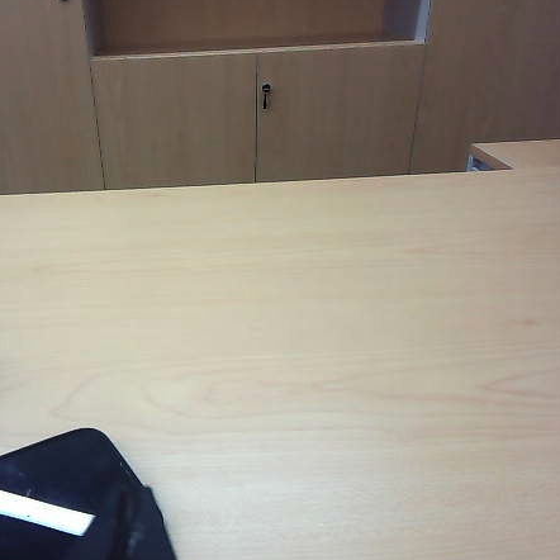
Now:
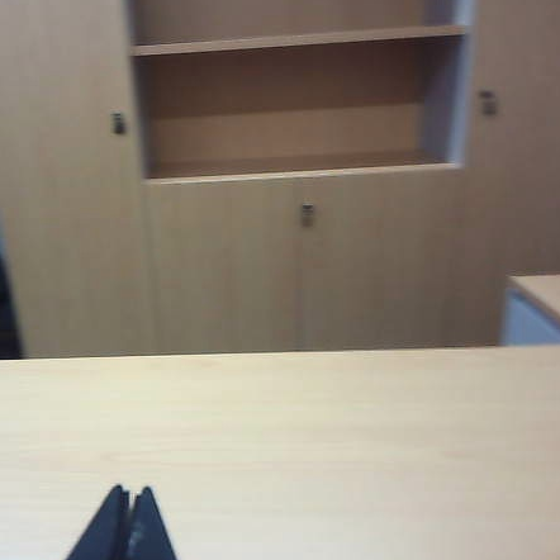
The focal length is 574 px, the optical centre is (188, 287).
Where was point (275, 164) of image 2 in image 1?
[233, 43]
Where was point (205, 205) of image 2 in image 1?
[158, 85]
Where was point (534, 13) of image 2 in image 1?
out of view
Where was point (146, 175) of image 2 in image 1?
[94, 52]
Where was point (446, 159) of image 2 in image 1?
[411, 37]
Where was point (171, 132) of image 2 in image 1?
[121, 8]
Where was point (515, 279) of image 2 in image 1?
[475, 145]
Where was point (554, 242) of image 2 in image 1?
[513, 125]
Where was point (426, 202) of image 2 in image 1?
[388, 81]
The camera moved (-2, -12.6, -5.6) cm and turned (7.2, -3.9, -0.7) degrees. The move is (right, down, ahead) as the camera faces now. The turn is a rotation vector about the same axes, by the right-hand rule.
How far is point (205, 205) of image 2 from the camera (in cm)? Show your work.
In image 1: (158, 85)
Lens distortion: small
Corrected for the turn = (158, 85) rotated by (-7.2, 3.9, 0.7) degrees = (199, 163)
Shift in y = 163 - 205 = -42 px
Pixels from centre = 163 - 287 = -124 px
Depth = (focal length * move down - pixels from centre * move ahead) / shift = (574 * (-12.6) - (-124) * (-5.6)) / (-42) = (-7232.4 - 694.4) / (-42) = -7926.8 / (-42) = 188.7 cm
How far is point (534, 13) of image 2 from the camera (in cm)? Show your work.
In image 1: out of view, so can't triangulate
Depth ≈ 166.1 cm
